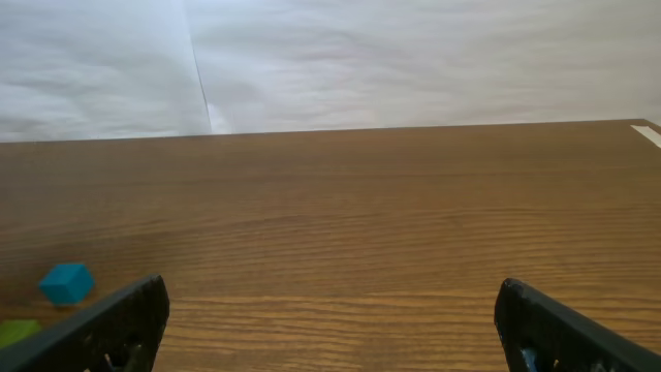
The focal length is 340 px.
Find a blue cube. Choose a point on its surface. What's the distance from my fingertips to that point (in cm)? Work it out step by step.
Where the fingertips would meet: at (330, 293), depth ≈ 9.9 cm
Blue cube: at (67, 281), depth ≈ 30.8 cm
Ahead = object depth - fingertip depth = 30.8 - 9.9 = 20.9 cm
Right of the fingertips ≈ -24.0 cm
Down from the fingertips ≈ 5.4 cm
Distance = sqrt(ahead^2 + right^2 + down^2) = sqrt(20.9^2 + (-24.0)^2 + 5.4^2) = 32.3 cm
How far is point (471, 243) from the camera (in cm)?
36.0
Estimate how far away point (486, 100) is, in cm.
59.9
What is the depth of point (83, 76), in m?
0.59
